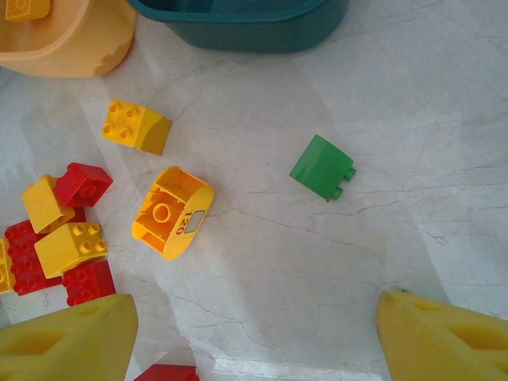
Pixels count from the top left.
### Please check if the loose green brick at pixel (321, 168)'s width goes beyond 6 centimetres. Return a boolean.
false

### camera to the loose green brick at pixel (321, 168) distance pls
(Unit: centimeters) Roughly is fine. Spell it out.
twenty centimetres

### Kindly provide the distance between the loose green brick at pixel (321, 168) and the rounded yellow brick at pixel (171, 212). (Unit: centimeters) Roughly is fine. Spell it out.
ten centimetres

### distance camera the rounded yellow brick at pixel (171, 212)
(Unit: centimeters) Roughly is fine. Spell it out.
twenty-one centimetres

